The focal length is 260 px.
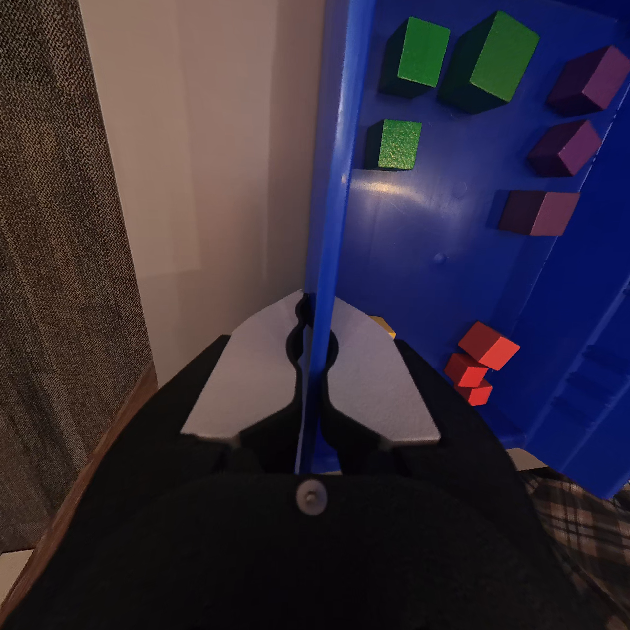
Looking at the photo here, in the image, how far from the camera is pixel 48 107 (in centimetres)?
64.9

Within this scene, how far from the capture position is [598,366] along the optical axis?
17.4cm

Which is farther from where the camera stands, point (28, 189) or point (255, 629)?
point (28, 189)

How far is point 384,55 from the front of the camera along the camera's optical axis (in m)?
0.127

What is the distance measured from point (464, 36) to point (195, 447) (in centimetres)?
20.2

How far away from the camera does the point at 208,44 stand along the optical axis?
11.9 centimetres

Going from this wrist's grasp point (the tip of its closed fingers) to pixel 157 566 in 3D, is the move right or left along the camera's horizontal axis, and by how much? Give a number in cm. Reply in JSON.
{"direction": "left", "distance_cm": 2.3}

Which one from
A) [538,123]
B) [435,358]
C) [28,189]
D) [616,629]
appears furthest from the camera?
[28,189]

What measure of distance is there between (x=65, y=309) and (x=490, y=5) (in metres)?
1.182

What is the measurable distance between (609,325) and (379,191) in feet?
0.556

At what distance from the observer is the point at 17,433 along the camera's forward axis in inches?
41.93

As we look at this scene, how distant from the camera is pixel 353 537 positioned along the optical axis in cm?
4.5

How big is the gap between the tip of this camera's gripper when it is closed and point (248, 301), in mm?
54

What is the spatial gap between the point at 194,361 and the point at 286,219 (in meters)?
0.105

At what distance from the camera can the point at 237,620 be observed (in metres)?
0.037

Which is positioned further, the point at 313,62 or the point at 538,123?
the point at 538,123

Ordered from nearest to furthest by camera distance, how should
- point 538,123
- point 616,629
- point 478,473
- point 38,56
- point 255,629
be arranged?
point 255,629 → point 478,473 → point 538,123 → point 616,629 → point 38,56

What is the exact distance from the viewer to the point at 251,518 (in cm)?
4.6

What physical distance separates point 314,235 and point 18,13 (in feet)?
3.319

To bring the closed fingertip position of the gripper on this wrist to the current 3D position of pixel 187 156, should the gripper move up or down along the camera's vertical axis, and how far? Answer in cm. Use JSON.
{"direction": "up", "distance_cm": 7.1}

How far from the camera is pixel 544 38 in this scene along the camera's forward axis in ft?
0.447

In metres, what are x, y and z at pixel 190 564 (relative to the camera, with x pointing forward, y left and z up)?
(0.041, 0.019, -0.039)

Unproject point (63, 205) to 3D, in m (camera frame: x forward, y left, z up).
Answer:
(0.744, 0.709, 0.307)

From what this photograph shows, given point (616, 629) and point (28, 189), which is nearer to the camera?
point (616, 629)

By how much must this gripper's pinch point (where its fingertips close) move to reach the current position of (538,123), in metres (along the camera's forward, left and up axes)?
(0.011, -0.131, 0.102)

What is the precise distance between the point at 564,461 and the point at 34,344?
4.438ft

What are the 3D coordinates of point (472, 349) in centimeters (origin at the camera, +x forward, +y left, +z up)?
(21.1, -12.6, -2.8)
